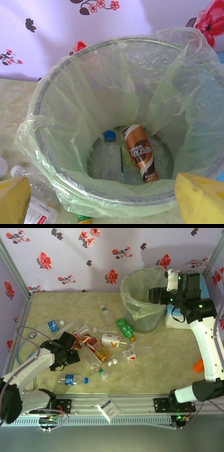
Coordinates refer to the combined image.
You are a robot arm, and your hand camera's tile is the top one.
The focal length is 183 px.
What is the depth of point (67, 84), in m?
0.311
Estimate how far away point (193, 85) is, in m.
0.271
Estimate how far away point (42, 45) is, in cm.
56.5
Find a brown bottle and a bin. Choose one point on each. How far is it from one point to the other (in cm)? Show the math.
Brown bottle: at (140, 151), depth ≈ 43.1 cm
Bin: at (64, 116), depth ≈ 31.3 cm
Difference in the image plane ≈ 17.9 cm
Depth difference = 43.1 - 31.3 = 11.8 cm
Distance = √(difference in the image plane² + depth difference²) = √(17.9² + 11.8²) = 21.4 cm
